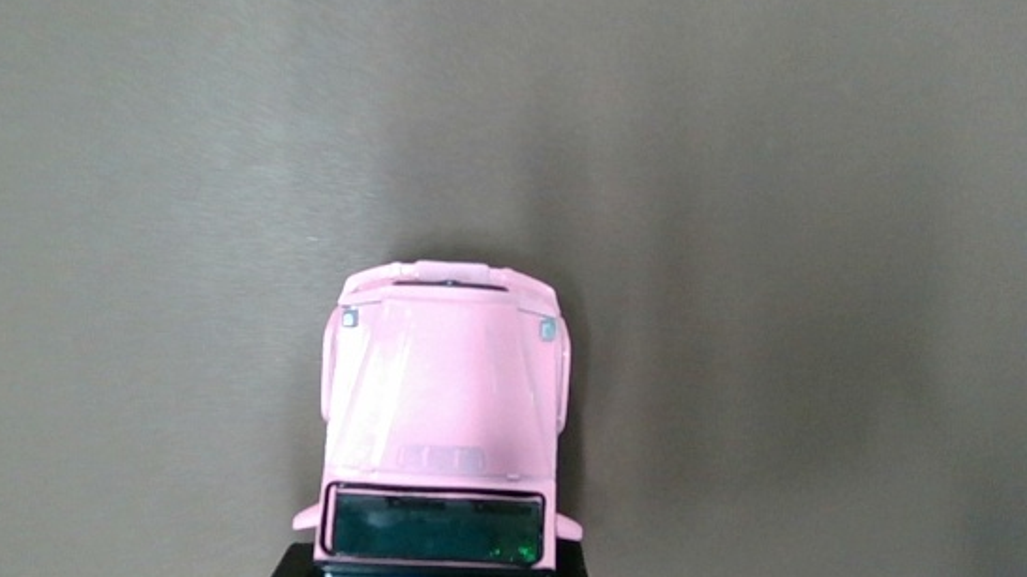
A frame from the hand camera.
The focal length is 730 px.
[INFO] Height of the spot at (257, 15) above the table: 0 millimeters
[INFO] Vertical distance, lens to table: 180 millimeters
